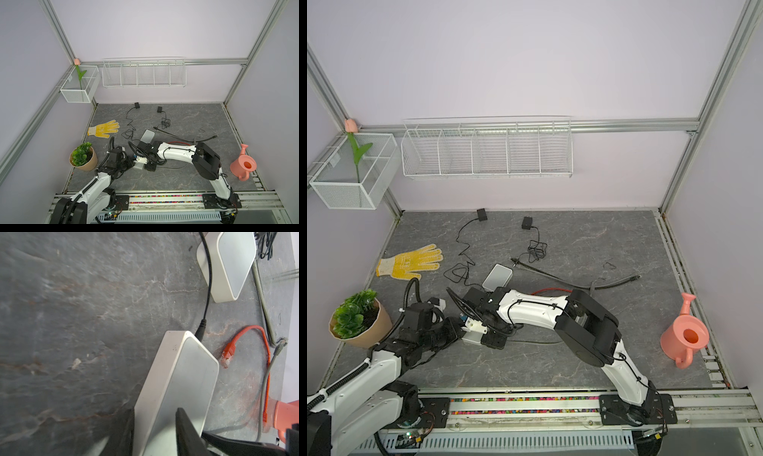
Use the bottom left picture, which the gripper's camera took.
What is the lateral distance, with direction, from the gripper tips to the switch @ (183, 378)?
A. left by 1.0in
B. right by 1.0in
B
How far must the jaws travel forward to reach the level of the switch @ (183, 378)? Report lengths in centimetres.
1.8cm
